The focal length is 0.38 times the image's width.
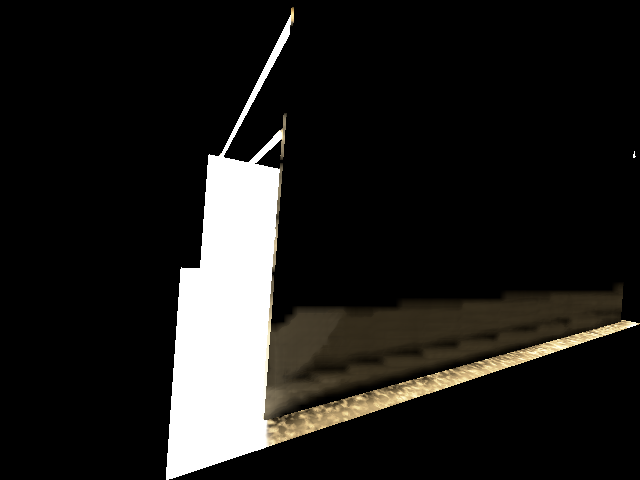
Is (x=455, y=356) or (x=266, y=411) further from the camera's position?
(x=455, y=356)

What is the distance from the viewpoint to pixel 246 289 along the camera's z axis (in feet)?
16.632

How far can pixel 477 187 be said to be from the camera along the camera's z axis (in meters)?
2.438

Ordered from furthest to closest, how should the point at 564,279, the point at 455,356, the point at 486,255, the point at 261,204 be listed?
1. the point at 261,204
2. the point at 564,279
3. the point at 486,255
4. the point at 455,356

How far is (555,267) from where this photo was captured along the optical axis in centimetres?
331.0

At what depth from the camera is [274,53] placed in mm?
2714

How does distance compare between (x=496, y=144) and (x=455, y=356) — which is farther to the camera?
(x=496, y=144)

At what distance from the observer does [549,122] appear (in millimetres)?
3085

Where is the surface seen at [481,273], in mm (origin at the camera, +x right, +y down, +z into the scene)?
(1604, 333, 2521)

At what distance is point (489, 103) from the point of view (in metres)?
2.481

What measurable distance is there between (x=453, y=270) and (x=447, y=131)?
4.029 ft

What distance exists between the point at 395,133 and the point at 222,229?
21.695ft

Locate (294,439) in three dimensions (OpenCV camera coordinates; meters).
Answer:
(-0.141, 1.100, 1.400)

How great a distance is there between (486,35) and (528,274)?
2565 mm

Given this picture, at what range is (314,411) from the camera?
1.627 meters

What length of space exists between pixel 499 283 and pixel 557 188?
1.701m

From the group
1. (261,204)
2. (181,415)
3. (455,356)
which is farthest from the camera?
(261,204)

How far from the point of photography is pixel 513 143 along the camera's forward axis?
2.715 m

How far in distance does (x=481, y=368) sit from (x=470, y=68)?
9.147 ft

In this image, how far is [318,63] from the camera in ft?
5.234

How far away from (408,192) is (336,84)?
0.939 metres

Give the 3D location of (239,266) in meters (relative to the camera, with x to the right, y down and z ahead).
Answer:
(-2.443, 0.804, 7.704)
